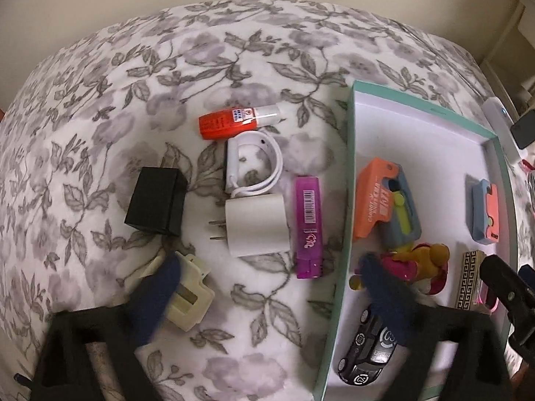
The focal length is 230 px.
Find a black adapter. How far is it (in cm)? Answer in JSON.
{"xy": [157, 202], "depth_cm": 15.6}
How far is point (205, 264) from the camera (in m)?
0.166
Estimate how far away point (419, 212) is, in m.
0.176
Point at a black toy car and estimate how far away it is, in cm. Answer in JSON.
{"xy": [374, 344], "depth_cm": 11.8}
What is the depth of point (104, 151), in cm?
20.4
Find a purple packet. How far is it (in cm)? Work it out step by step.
Position in the image: (308, 216)
Edges: (308, 176), (309, 278)
Size in pixels = sqrt((309 - 308)**2 + (278 - 176)**2) = 102 px
Real size ~ 7.9 cm
Distance from the camera = focal length * real size / size in pixels = 230 * 7.9 / 102 = 17.8 cm
